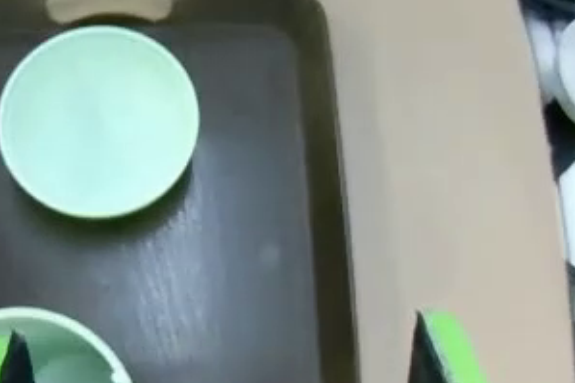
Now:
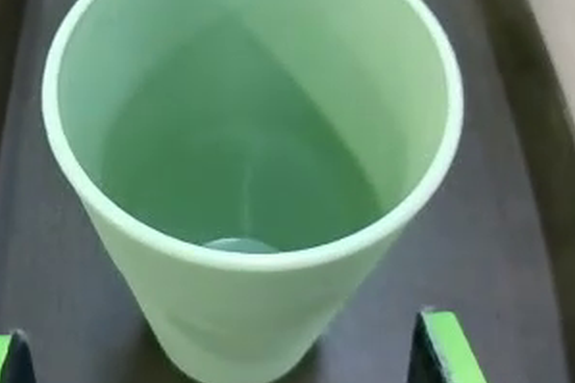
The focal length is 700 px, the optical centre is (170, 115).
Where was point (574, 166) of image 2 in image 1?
[349, 306]
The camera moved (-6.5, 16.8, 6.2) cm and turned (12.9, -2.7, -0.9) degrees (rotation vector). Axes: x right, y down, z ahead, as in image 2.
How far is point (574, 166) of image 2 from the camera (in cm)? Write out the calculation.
In image 1: (349, 306)
Lens distortion: too large to triangulate
Depth ≈ 27.9 cm
